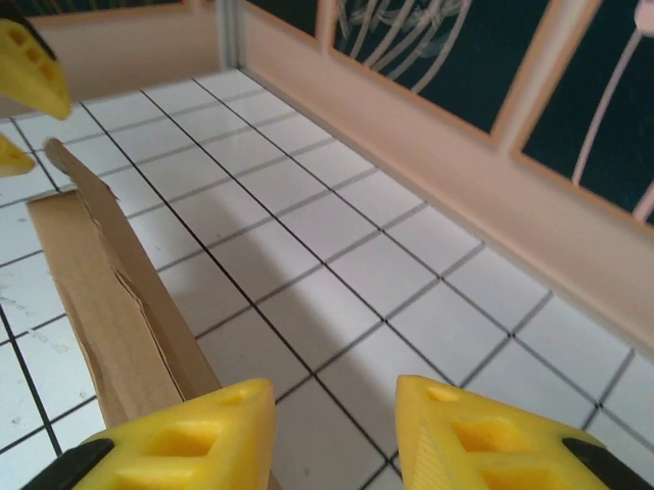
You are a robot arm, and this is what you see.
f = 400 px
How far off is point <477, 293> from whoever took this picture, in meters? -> About 0.475 m
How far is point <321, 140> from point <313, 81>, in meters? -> About 0.130 m
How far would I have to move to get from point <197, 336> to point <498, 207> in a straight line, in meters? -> About 0.410 m
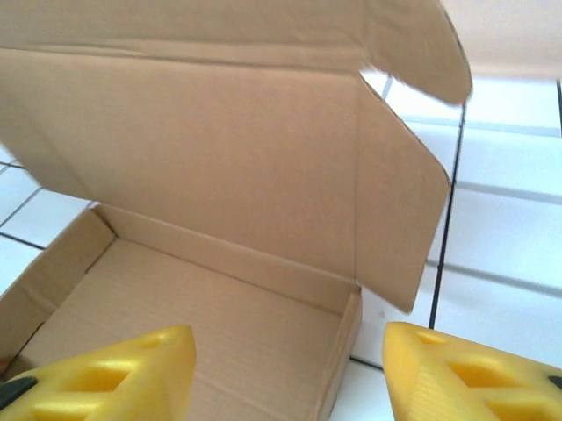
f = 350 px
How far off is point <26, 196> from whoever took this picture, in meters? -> About 0.461 m
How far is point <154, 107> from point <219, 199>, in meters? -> About 0.073 m
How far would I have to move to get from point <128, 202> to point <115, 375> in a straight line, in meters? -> About 0.264 m
